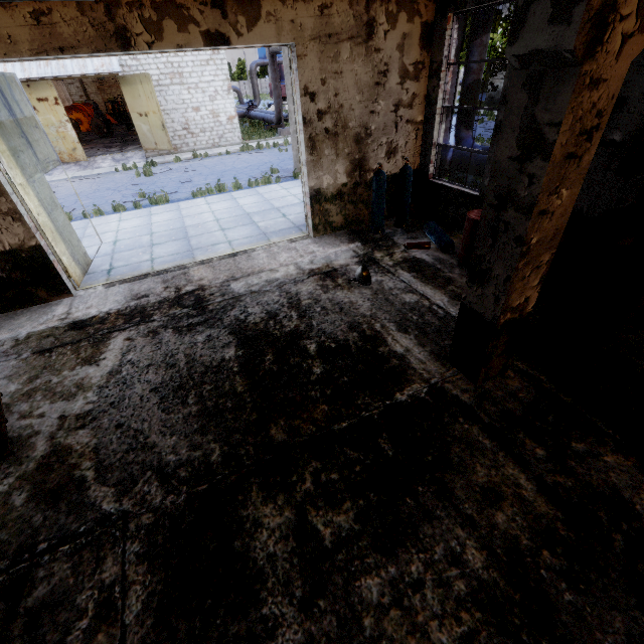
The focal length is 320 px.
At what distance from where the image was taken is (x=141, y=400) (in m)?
4.43

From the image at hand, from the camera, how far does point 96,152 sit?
21.5 metres

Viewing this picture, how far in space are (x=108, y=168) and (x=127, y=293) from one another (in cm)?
1701

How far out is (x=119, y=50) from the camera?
523 cm

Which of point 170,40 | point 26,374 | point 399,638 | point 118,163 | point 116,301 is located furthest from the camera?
point 118,163

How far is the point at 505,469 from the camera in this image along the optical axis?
3.34m

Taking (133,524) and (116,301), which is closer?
(133,524)

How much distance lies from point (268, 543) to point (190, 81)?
2551 centimetres

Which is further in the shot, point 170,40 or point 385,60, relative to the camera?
point 385,60

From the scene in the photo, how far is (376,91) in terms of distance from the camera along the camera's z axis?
7.18 metres

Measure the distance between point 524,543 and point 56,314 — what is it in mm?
8129

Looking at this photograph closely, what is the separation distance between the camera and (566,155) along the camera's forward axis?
262 cm

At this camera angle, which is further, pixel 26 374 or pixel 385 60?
pixel 385 60

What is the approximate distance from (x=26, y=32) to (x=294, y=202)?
735 centimetres

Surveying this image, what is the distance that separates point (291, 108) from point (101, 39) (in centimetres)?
878

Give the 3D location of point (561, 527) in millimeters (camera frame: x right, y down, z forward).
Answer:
(2159, 1851, 2896)

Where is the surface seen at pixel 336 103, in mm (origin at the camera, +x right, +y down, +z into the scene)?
(316, -4737, 6969)

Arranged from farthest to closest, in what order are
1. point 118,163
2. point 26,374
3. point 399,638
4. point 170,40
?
point 118,163 → point 170,40 → point 26,374 → point 399,638

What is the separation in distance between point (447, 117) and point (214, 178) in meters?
10.2

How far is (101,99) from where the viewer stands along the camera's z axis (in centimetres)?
5806

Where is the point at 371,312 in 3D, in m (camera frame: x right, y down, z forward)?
(0.88, -0.17, 5.68)

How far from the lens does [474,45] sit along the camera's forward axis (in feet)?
31.0

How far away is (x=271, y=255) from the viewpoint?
25.7 ft
